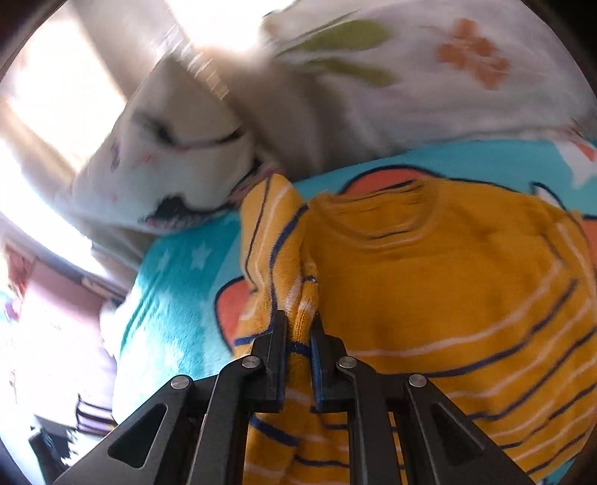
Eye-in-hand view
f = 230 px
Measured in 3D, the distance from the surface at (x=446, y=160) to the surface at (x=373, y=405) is 251 millimeters.
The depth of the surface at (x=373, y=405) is 54 millimeters.
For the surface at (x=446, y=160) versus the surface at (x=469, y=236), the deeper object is the surface at (x=446, y=160).
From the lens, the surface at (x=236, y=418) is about 50 millimeters away.
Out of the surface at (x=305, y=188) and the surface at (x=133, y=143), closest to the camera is the surface at (x=133, y=143).
